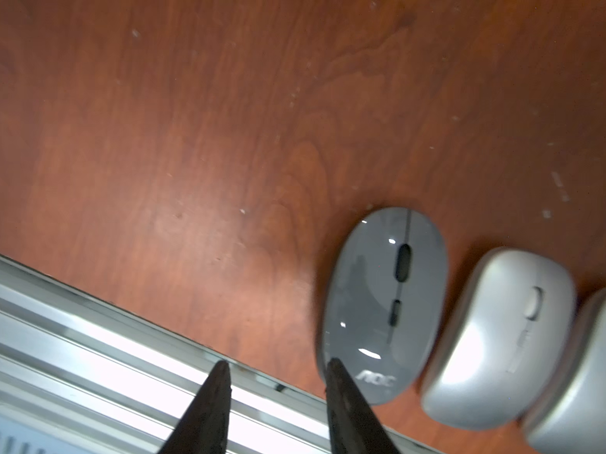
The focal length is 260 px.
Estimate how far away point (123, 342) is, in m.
0.166
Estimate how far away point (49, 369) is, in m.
0.171
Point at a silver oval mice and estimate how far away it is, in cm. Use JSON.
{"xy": [493, 346], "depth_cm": 14.0}
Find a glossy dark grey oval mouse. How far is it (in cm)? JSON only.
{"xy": [381, 305], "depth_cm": 14.0}
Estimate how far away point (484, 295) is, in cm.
13.9
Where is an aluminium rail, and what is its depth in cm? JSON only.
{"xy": [102, 342], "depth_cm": 16.7}
